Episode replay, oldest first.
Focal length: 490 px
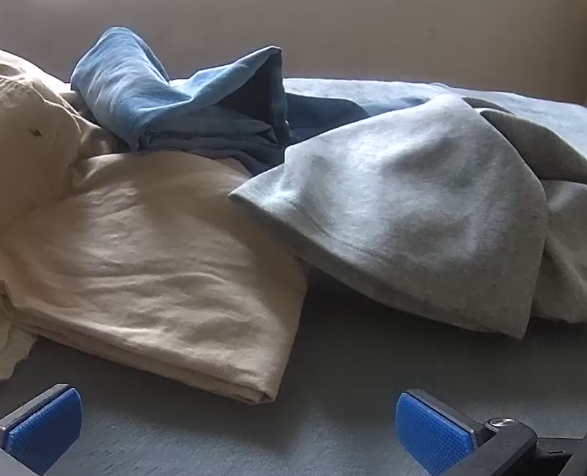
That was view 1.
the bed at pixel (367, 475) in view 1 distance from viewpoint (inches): 10.8
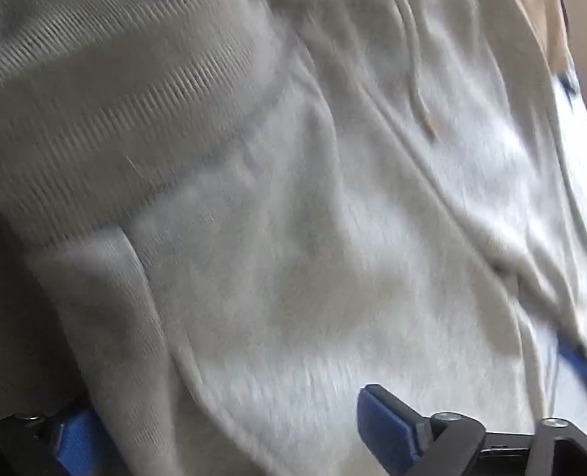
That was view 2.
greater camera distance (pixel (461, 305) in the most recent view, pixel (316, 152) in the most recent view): pixel (461, 305) in the most recent view
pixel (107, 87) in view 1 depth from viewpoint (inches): 16.6
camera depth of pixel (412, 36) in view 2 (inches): 9.6
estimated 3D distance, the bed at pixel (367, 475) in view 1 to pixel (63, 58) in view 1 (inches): 57.8
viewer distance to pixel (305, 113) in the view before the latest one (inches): 22.4
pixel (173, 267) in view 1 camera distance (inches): 13.3
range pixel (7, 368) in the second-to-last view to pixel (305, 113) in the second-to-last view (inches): 16.6
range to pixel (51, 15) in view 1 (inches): 49.1
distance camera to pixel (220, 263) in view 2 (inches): 5.6
